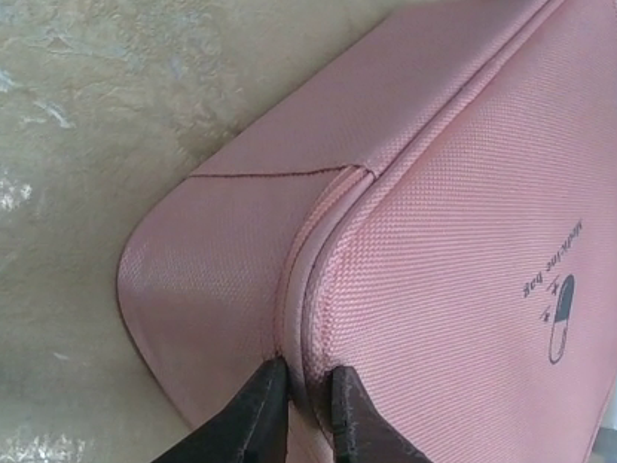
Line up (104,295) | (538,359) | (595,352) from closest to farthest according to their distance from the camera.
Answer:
1. (104,295)
2. (538,359)
3. (595,352)

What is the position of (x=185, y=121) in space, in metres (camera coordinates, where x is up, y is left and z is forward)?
(0.040, 0.045, 0.216)

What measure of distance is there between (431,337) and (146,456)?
0.383 feet

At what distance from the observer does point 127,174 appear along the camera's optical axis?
7.88 inches

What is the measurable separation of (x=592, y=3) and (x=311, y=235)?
183mm

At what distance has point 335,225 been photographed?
142 millimetres

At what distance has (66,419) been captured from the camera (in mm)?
186

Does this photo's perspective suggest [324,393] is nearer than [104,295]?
Yes

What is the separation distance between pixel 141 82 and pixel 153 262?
0.212 feet

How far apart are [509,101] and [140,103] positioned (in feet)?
0.41

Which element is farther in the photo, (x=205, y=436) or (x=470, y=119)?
(x=470, y=119)

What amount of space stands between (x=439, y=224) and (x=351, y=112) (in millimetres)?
50

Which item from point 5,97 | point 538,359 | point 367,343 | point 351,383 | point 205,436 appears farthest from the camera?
point 538,359

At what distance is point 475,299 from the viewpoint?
0.599 feet

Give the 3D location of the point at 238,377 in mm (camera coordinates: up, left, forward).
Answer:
(-41, 19, 160)

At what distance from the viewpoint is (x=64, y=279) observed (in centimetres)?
18.5

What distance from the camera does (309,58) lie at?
26.5 cm

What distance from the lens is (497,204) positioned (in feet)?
0.62

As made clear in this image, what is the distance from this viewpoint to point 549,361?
0.751 feet

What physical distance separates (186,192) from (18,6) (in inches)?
2.75

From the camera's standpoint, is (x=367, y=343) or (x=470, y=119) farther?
(x=470, y=119)

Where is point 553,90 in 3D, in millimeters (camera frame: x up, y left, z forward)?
(53, -93, 218)

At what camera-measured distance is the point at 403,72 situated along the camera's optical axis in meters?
0.20
